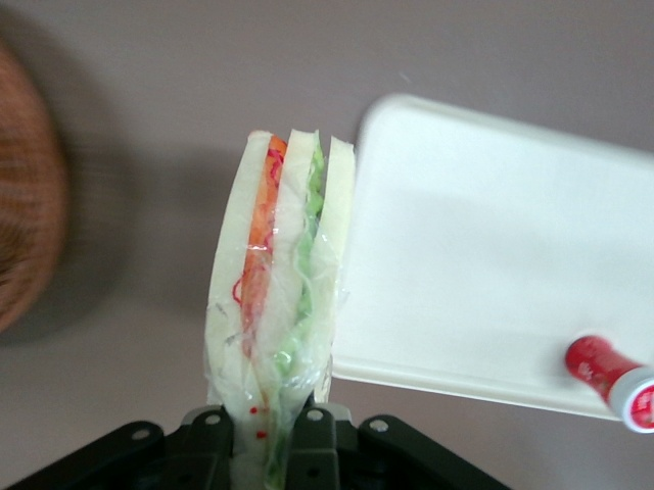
1. Range to the basket located at x=26, y=204?
12.8 in
2. Depth reading at the sandwich located at x=281, y=296?
5.0 in
3. the depth at pixel x=487, y=460?
17.4 in
4. If I'm looking through this camera, how far away is pixel x=236, y=362?
4.6 in
5. Distance of the sandwich located at x=281, y=296 relative to the basket located at x=26, y=204?
12.3 in
